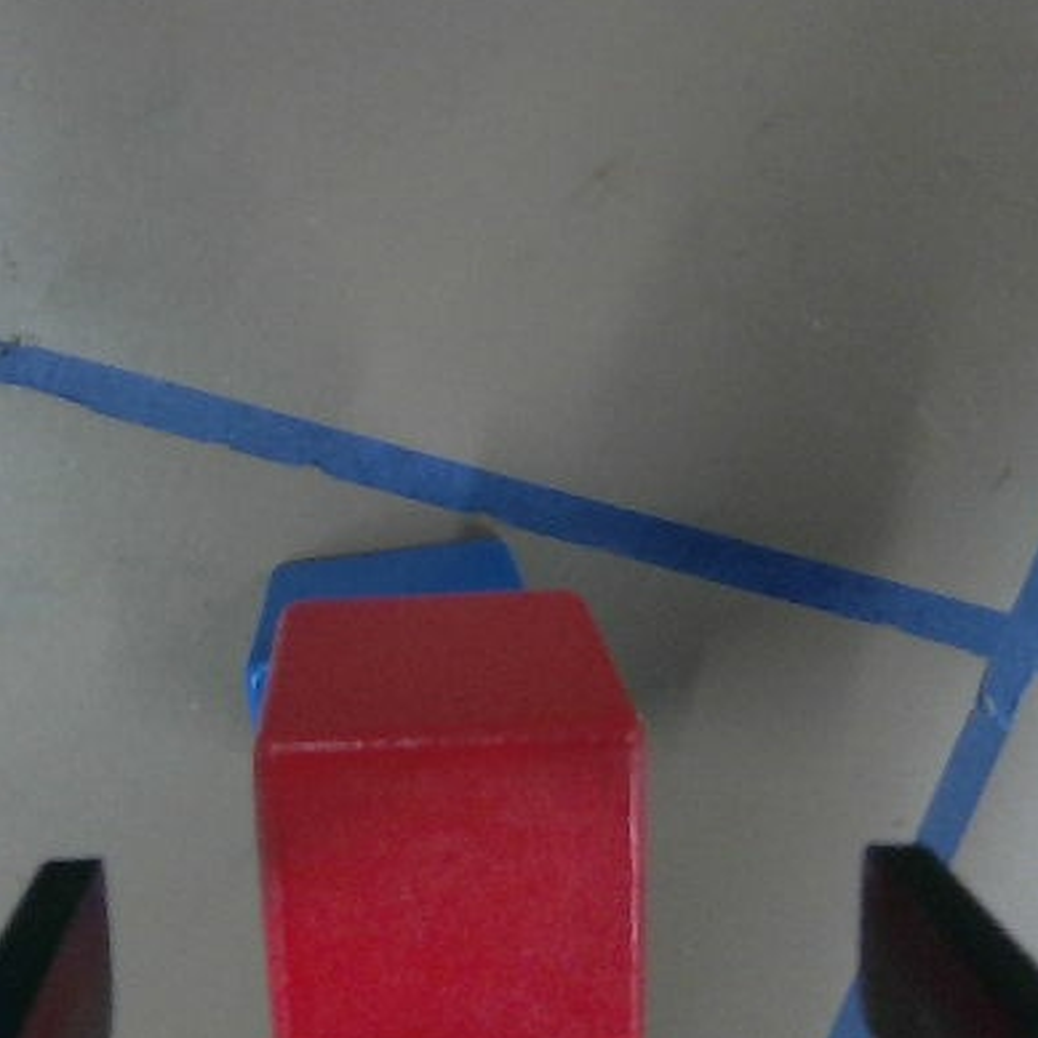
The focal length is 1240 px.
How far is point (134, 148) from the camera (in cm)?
23.1
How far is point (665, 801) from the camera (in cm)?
26.2
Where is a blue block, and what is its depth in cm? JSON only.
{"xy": [446, 567], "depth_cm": 23.7}
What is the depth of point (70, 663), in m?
0.254
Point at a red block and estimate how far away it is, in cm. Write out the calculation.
Position in the image: (452, 745)
Edge pixels: (259, 834), (641, 822)
Size in the image = sqrt((641 - 259)^2 + (834 - 822)^2) = 382 px
Actual size ≈ 4.9 cm
Distance = focal length * actual size / size in the image = 1240 * 4.9 / 382 = 15.9 cm
